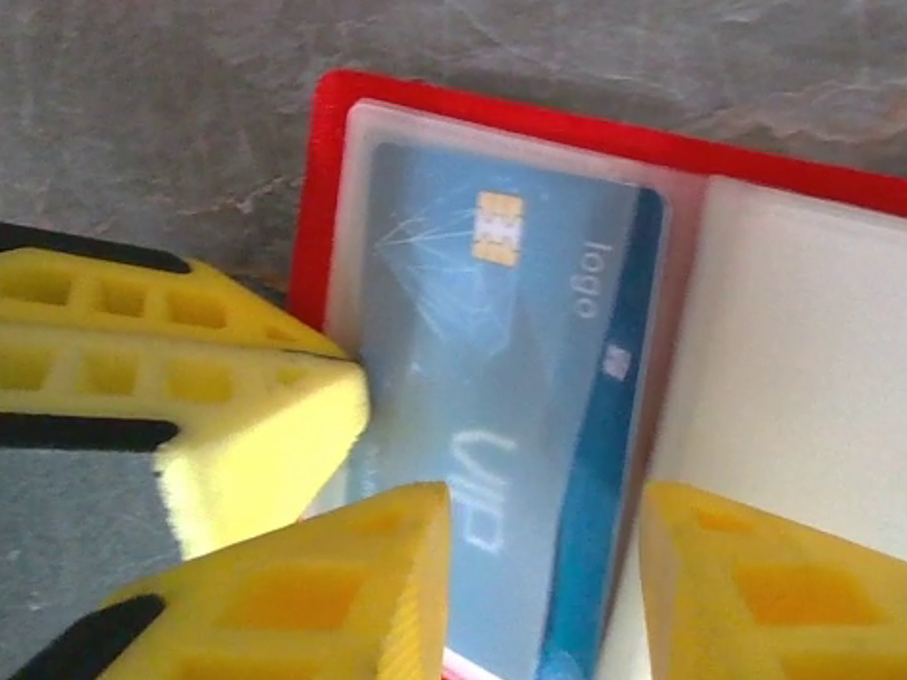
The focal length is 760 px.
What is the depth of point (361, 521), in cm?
7.9
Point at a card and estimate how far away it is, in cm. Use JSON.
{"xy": [509, 274], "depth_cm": 11.9}
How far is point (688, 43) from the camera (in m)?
0.116
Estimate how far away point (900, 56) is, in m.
0.103
